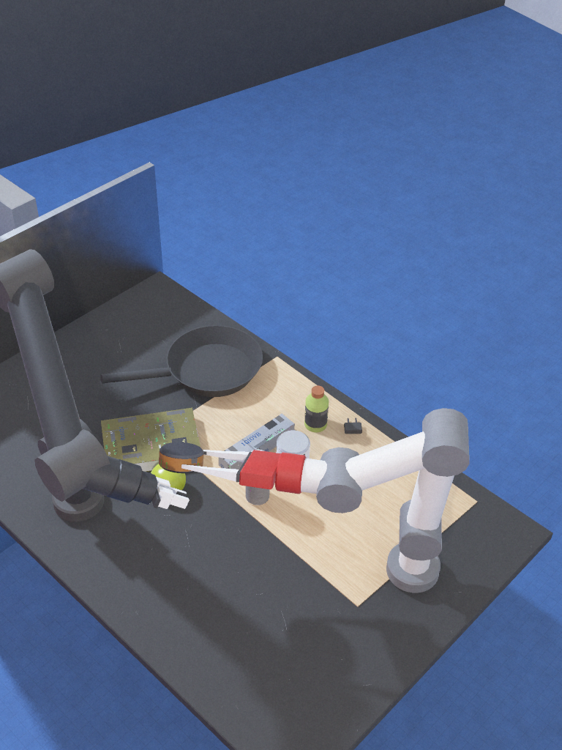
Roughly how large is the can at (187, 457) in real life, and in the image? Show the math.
Actual size ~ 8.3 cm
Edge pixels: (159, 457), (203, 457)
Size in the image = 203 - 159 = 44 px
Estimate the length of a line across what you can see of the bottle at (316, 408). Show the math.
Actual size ~ 5.3 cm
Edge pixels: (305, 408), (327, 409)
Size in the image = sqrt((327 - 305)**2 + (409 - 408)**2) = 22 px
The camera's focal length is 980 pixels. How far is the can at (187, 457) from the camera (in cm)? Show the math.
Depth = focal length * actual size / size in the image = 980 * 8.3 / 44 = 184.9 cm
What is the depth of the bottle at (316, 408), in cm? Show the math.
Depth = focal length * actual size / size in the image = 980 * 5.3 / 22 = 236.1 cm
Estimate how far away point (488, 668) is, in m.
2.624
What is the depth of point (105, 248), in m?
2.542
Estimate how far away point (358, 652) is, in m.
1.905
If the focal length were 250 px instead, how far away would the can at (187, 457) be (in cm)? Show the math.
Depth = focal length * actual size / size in the image = 250 * 8.3 / 44 = 47.2 cm
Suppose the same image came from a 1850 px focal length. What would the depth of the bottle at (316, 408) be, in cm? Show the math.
Depth = focal length * actual size / size in the image = 1850 * 5.3 / 22 = 445.7 cm
